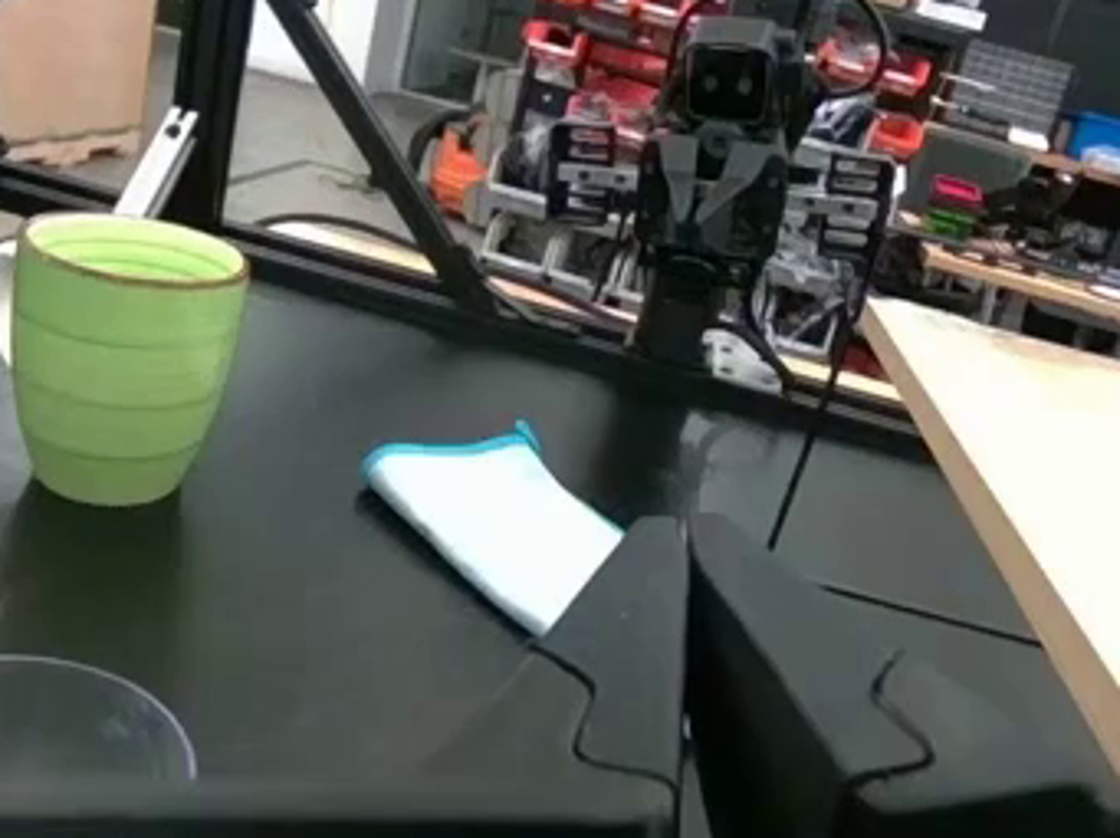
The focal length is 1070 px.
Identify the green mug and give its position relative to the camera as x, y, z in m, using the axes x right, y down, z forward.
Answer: [-0.180, -0.029, 0.406]
